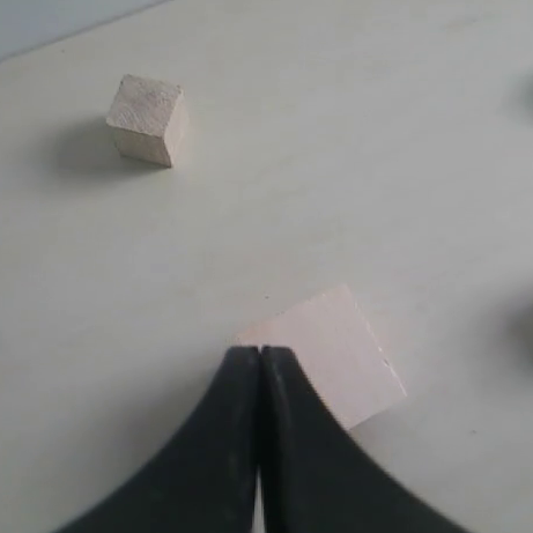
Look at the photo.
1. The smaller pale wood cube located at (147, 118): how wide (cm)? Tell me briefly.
roughly 6.5 cm
